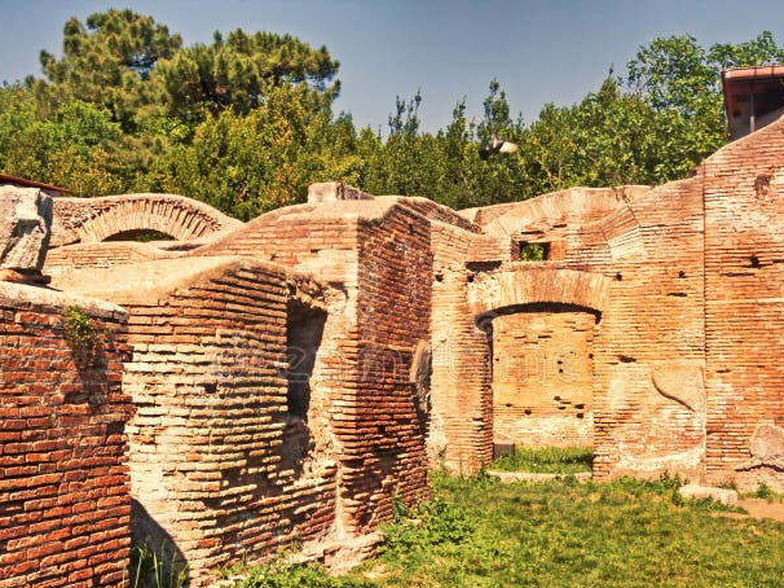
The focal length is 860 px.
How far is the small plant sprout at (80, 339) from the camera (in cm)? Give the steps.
Endpoints: (70, 307), (93, 367)
Physical size ≈ 34.1 cm
Apparent size = √((93 - 70)² + (367 - 307)²) = 64 px
Depth = focal length · physical size / apparent size = 860 · 34.1 / 64 = 458.2 cm
